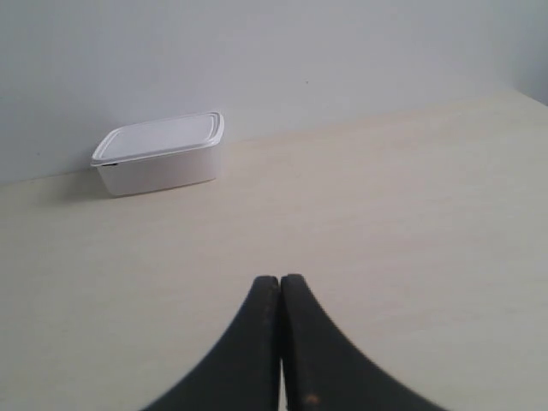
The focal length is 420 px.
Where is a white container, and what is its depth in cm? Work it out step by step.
Pixel: (160, 154)
Edge pixels: (93, 166), (218, 145)
Size in the image = √((218 - 93)² + (166 - 145)²) = 127 px
Physical size ≈ 17.6 cm
Distance = focal length × physical size / size in the image = 420 × 17.6 / 127 = 58.2 cm
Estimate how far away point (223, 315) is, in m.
0.379
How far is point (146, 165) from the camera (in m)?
0.586
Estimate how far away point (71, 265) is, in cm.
48.9
